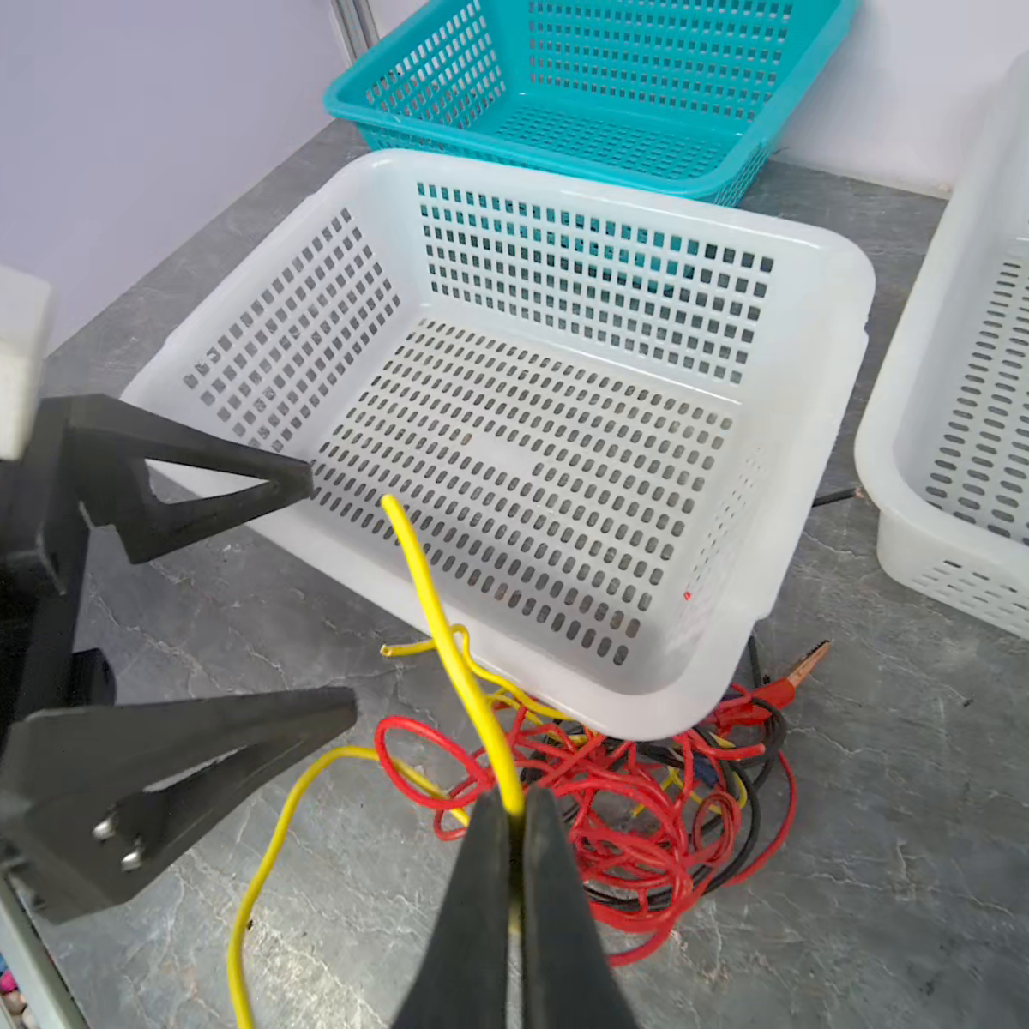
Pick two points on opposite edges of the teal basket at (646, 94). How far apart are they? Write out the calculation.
Actual span ≈ 35.3 cm
Edge pixels: (326, 102), (798, 102)
Span in pixels = 798 - 326 = 472 px
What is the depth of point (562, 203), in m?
0.363
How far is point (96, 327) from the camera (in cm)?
55.3
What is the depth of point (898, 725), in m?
0.276
